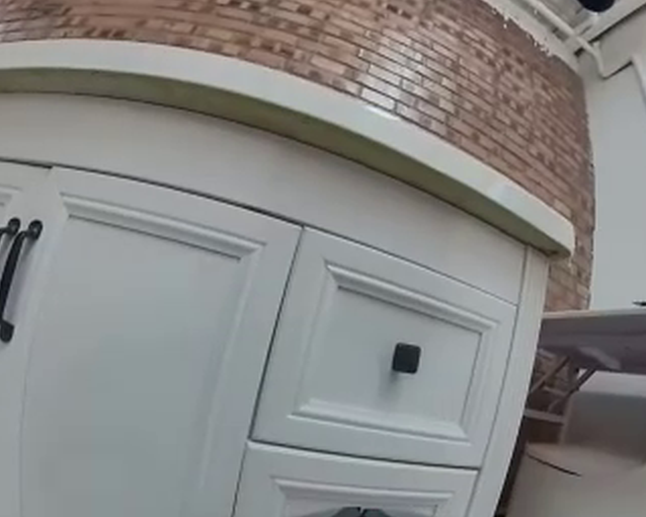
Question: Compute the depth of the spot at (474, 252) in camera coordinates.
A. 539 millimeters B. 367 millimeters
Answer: B.

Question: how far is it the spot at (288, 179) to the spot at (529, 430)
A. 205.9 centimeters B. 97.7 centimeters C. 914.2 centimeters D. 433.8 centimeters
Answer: B.

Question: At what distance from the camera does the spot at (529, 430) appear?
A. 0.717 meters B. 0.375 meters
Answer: A.

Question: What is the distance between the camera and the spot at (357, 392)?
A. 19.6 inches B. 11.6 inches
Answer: B.

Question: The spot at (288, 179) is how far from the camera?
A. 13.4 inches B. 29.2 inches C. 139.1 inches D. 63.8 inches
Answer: A.

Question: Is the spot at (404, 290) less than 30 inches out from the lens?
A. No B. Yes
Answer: B.

